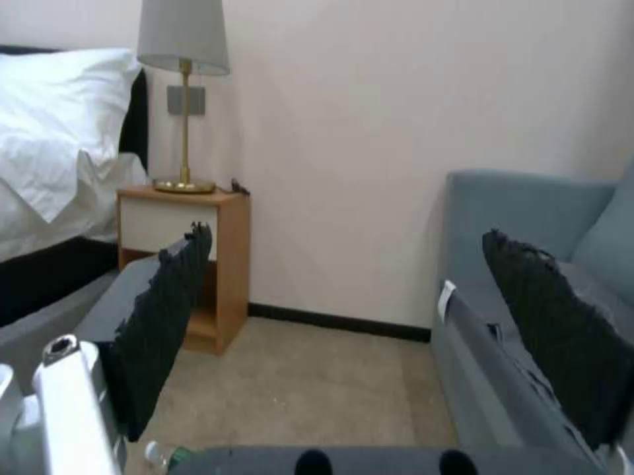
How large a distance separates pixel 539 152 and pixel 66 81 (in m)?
1.837

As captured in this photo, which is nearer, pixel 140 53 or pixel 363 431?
pixel 363 431

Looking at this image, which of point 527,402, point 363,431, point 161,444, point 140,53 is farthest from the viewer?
point 140,53

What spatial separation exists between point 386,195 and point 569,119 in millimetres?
719

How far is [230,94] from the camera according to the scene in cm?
141.0

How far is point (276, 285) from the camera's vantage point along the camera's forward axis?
1476mm

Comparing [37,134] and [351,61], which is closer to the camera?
[37,134]

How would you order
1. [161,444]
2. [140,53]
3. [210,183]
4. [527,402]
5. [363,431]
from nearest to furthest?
[527,402]
[161,444]
[363,431]
[140,53]
[210,183]

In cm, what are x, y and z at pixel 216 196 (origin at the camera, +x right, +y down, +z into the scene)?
(-37.5, -11.6, 119.0)

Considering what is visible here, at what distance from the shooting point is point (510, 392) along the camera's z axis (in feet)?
1.966

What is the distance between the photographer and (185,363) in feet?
3.734

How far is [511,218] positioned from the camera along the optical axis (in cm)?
114.6

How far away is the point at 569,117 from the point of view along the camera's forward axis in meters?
1.218

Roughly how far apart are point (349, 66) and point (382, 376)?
92.9 centimetres

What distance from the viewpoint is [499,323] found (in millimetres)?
738

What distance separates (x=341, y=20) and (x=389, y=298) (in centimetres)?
89.8

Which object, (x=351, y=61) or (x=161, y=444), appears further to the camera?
(x=351, y=61)

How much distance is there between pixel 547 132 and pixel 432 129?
0.430 m

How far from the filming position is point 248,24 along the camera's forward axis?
4.458ft

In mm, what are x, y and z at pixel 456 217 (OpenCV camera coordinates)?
(518, -60, 1197)

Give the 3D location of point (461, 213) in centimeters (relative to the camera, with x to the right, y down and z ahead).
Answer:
(53.5, -7.0, 119.1)

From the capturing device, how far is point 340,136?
1362 millimetres

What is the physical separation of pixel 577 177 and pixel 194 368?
1.426 meters
